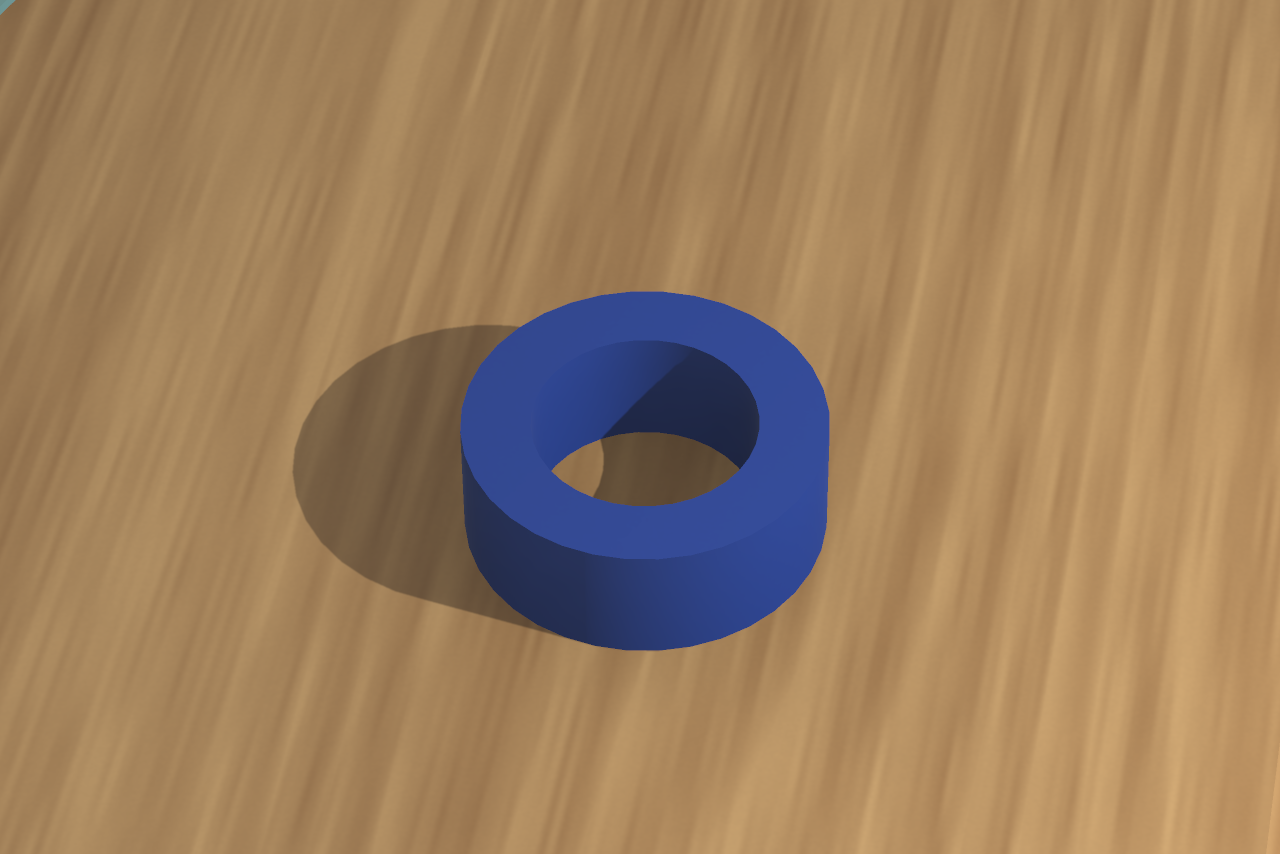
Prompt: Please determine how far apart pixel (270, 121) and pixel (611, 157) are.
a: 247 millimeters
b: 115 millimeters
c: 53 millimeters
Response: c: 53 millimeters

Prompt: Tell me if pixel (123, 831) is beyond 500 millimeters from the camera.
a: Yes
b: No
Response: a: Yes

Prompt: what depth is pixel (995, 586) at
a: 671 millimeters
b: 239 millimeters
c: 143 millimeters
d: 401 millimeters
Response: a: 671 millimeters

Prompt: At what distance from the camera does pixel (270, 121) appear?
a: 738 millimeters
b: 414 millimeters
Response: a: 738 millimeters

